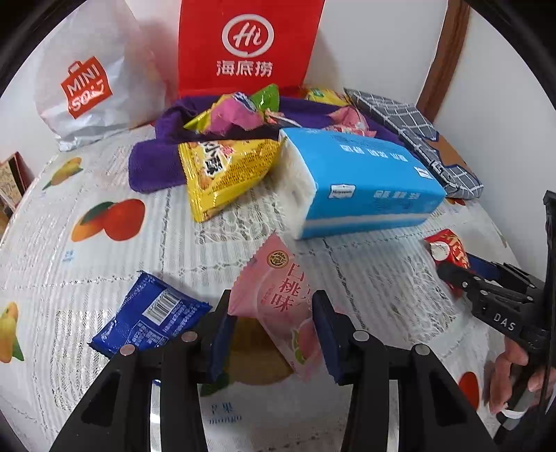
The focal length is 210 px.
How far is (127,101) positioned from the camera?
0.731ft

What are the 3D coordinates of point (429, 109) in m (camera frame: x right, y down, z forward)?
(0.498, -0.423, 0.447)

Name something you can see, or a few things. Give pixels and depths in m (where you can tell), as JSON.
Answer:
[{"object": "pink peach-flavour snack packet", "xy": [278, 296], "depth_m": 0.101}, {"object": "purple cloth", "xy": [153, 166], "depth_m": 0.163}, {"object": "red paper bag", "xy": [247, 45]}, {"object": "white bag", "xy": [90, 90]}, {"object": "yellow snack bag", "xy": [226, 170], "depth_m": 0.150}, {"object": "dark blue snack packet", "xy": [149, 316], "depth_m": 0.095}]

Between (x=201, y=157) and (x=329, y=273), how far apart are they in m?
0.133

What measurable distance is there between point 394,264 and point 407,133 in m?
0.266

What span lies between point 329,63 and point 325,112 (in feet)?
0.593

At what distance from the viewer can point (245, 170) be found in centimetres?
15.3

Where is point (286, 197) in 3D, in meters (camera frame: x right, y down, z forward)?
(0.010, -0.036, 0.170)

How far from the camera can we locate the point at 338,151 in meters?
0.145

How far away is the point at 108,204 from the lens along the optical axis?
159 millimetres

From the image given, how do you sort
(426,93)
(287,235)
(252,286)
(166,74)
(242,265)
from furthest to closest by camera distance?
(426,93) > (166,74) > (287,235) > (242,265) > (252,286)

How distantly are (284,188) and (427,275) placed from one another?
15.3 cm

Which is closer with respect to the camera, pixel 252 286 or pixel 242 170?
pixel 252 286

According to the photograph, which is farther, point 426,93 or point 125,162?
point 426,93

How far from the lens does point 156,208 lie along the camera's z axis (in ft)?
0.540

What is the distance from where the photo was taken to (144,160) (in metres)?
0.160

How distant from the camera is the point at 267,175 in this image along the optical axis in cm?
20.8

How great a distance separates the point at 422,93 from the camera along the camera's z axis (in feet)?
1.424
